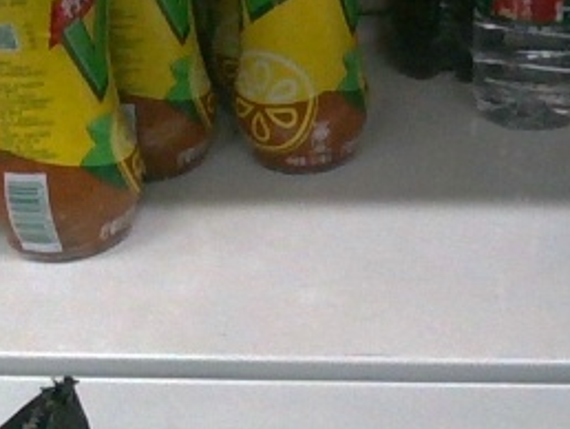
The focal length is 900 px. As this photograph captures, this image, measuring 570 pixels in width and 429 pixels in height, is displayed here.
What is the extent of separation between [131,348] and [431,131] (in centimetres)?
22.2

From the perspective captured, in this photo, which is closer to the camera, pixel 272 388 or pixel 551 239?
pixel 272 388

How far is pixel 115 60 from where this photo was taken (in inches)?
15.96

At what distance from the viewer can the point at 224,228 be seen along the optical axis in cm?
40.2

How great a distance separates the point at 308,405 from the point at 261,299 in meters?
0.053

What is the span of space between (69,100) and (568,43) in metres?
0.254

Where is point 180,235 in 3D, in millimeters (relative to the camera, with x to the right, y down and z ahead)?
(-46, 9, 398)

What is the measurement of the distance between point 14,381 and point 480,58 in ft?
0.954

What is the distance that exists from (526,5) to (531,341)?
0.642 feet

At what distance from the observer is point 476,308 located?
345mm

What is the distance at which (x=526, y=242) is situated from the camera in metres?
0.384

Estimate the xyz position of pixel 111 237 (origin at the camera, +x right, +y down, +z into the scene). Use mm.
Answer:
(-73, 10, 386)

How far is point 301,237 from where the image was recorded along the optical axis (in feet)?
1.289

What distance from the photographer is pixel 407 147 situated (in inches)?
18.34

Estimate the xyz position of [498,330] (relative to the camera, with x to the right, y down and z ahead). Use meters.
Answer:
(0.081, 0.044, 0.333)

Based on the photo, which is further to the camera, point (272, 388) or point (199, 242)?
point (199, 242)

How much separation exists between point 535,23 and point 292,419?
0.246m

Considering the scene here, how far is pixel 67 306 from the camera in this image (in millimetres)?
356

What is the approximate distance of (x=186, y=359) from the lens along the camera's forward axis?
32.7 cm

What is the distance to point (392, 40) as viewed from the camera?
1.817ft
